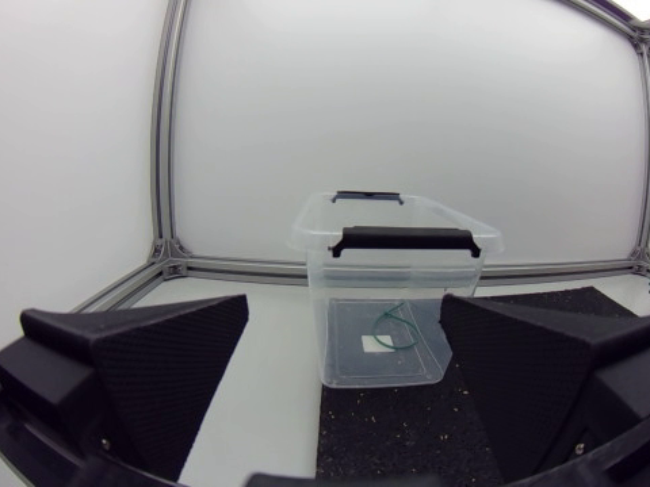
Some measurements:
From the camera, how far is pixel 285,310?
about 510 mm
Work out how far pixel 244,161 is from the camera's viewpoint.
about 604 mm
From this vantage point, how far off is pixel 337,154?
about 591 mm
